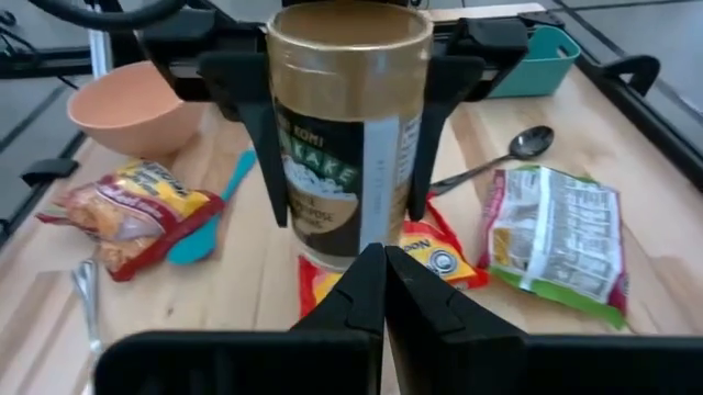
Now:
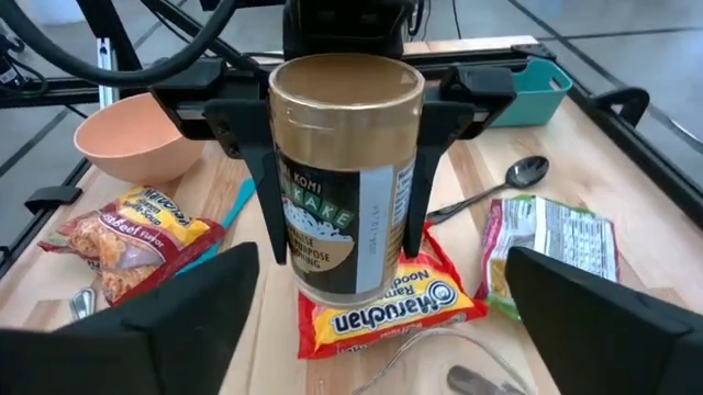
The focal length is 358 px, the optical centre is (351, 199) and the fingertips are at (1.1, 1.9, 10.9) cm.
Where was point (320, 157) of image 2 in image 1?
[322, 106]
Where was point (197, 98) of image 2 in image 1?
[191, 54]
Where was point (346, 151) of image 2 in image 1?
[350, 99]
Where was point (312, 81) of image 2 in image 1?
[313, 24]
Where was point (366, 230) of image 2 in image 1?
[370, 188]
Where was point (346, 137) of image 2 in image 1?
[350, 82]
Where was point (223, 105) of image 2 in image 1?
[219, 59]
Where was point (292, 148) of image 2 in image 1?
[292, 98]
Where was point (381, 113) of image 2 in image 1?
[387, 55]
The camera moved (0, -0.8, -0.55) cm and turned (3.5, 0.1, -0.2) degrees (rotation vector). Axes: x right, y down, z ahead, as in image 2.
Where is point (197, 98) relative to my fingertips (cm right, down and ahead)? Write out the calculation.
Same point in image 1: (191, 54)
Lens distortion: small
With the camera's turn undone = (191, 54) rotated by (-3.5, -0.1, 0.2) degrees = (194, 78)
Shift in y = 78 - 98 = -20 px
Pixels from centre = 78 - 199 = -121 px
Depth = (focal length × move down - pixels from centre × move ahead) / shift = (358 × (-0.8) - (-121) × (-0.55)) / (-20) = (-286.4 - 66.55) / (-20) = -352.95 / (-20) = 17.6 cm
Right of the camera = (x - centre x) × depth / focal length = (197 - 351) × 17.6 / 358 = -7.6 cm
Down from the camera = (y - centre y) × depth / focal length = (98 - 199) × 17.6 / 358 = -5.0 cm
Offset = (right, down, depth) - fingertips = (-7.6, -5.0, 17.6) - (1.1, 1.9, 10.9) = (-8.7, -6.9, 6.7) cm
Between the fingers? no
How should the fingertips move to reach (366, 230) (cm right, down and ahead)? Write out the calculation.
Same point in image 1: (370, 188)
Lens distortion: small
With the camera's turn undone = (370, 188) rotated by (-3.5, -0.1, 0.2) degrees = (369, 210)
Shift in y = 210 - 230 = -20 px
Pixels from centre = 210 - 199 = 11 px
Depth = (focal length × move down - pixels from centre × move ahead) / shift = (358 × (-0.8) - 11 × (-0.55)) / (-20) = (-286.4 - (-6.05)) / (-20) = -280.35 / (-20) = 14.0 cm
Right of the camera = (x - centre x) × depth / focal length = (366 - 351) × 14.0 / 358 = 0.6 cm
Down from the camera = (y - centre y) × depth / focal length = (230 - 199) × 14.0 / 358 = 1.2 cm
Offset = (right, down, depth) - fingertips = (0.6, 1.2, 14.0) - (1.1, 1.9, 10.9) = (-0.5, -0.7, 3.1) cm
Between the fingers? no
